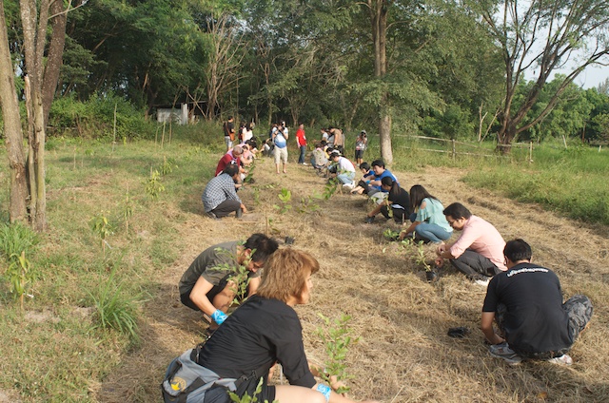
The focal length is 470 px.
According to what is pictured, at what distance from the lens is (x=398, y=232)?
6.74m

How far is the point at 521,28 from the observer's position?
56.9ft

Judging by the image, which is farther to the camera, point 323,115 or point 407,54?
point 323,115

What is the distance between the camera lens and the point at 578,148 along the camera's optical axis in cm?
1509

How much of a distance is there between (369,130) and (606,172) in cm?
1377

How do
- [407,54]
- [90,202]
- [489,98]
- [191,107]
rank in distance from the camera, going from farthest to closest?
1. [191,107]
2. [489,98]
3. [407,54]
4. [90,202]

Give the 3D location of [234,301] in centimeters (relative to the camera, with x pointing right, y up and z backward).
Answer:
(-50, -71, -337)

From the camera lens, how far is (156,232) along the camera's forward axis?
247 inches

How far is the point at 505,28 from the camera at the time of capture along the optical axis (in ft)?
57.4

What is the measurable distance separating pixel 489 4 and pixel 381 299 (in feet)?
44.7

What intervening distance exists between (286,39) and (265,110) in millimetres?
7428

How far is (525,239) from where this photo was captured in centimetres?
666

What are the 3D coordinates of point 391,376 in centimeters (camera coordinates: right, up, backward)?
(60, -122, -328)

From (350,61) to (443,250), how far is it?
12.9 metres

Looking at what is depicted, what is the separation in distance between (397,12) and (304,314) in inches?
518

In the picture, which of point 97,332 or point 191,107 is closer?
point 97,332

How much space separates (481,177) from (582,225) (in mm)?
4070

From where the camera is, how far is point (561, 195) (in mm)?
8867

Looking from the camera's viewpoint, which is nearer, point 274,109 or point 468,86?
point 468,86

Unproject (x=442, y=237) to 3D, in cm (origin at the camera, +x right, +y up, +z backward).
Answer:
(174, -45, -595)

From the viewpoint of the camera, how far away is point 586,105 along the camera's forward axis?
1518 inches

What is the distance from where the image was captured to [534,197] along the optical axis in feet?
30.3

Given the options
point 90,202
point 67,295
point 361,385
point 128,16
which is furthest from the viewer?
point 128,16
